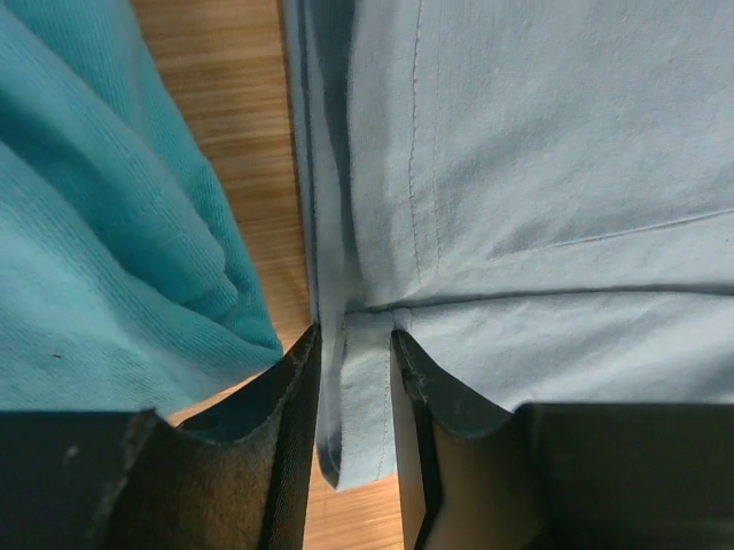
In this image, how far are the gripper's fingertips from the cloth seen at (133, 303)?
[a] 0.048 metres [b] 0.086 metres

[b] 0.086 metres

